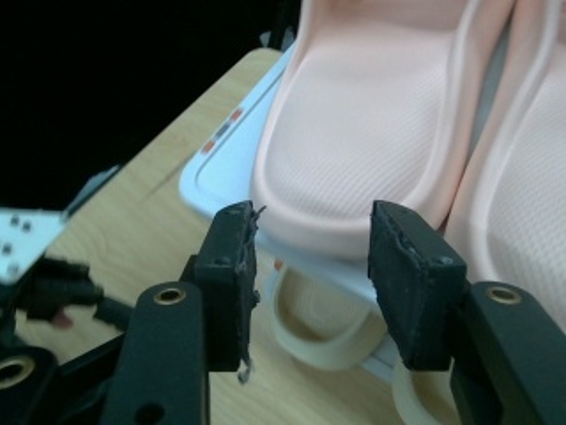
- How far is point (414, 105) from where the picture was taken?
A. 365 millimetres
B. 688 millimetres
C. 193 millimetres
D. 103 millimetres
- C. 193 millimetres
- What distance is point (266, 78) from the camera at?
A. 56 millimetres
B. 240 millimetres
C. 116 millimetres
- B. 240 millimetres
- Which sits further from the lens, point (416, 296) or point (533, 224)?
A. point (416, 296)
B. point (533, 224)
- B. point (533, 224)
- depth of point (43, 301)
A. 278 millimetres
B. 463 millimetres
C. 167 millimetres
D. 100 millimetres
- A. 278 millimetres
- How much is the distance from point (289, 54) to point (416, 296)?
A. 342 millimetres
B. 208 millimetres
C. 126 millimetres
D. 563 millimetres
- B. 208 millimetres
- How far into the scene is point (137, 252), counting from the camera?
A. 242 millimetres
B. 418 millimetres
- B. 418 millimetres
